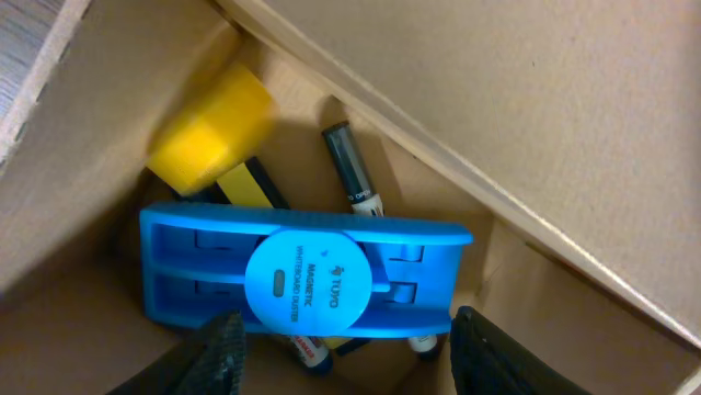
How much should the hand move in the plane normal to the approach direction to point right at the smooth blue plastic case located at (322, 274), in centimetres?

left by 1.1 and down by 2.2

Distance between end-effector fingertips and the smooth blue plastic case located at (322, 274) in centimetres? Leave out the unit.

5.5

